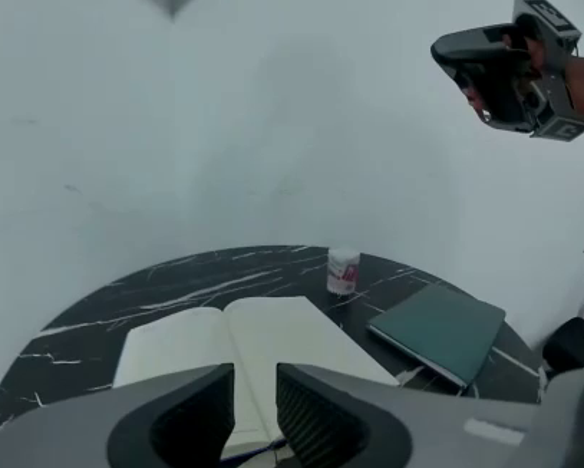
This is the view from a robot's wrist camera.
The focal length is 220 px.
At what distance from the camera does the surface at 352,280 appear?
37.5 centimeters

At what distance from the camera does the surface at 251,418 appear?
15.0 centimeters

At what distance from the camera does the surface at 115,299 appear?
34.4 centimeters

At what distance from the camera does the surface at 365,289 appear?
39.4 centimeters

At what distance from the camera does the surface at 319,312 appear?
32.2 centimeters

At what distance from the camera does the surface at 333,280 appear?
38.0 centimeters

